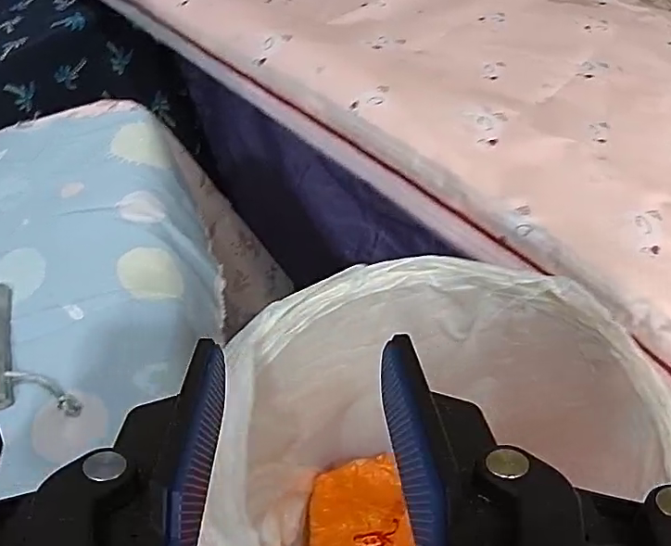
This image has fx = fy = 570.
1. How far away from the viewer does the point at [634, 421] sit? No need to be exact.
277 mm.
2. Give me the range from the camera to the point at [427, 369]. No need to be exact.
383 mm.
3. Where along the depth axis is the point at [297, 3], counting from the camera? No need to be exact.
501 mm.
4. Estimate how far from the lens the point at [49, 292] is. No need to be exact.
345 mm.
